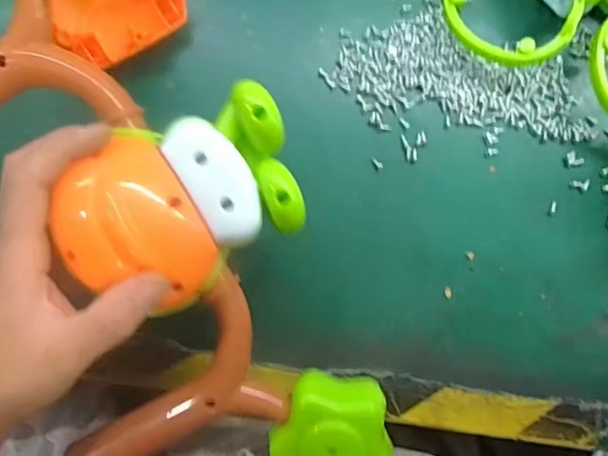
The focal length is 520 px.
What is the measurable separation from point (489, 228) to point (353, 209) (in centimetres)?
9.7

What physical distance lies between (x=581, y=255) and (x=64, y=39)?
0.366 meters

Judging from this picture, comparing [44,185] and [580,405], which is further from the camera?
[580,405]

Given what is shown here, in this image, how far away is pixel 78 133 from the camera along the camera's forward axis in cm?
24.4

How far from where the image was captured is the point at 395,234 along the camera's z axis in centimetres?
35.5

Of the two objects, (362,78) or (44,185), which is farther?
(362,78)

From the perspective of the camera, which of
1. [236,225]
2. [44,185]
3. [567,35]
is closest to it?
[44,185]

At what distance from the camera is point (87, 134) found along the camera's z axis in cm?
24.6

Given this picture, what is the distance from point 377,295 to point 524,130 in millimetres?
159

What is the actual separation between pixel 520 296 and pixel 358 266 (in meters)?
0.114

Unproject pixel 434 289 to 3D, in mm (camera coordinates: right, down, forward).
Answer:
(88, 41, 352)

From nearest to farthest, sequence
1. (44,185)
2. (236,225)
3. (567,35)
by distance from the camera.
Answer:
(44,185) < (236,225) < (567,35)

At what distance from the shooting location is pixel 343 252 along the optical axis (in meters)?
0.348

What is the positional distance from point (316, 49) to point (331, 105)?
0.042m

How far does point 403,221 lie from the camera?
35.7 cm

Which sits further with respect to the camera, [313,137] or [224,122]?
[313,137]

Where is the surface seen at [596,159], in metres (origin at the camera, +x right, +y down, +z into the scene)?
(0.210, -0.050, 0.370)

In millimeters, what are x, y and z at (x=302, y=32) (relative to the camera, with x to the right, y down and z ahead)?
(-1, -139, 369)

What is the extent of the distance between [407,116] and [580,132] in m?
0.127

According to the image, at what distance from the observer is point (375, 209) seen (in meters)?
0.354

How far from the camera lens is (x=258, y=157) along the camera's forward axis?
27.6cm

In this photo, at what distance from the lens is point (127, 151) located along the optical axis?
0.253m

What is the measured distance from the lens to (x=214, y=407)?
0.933 ft
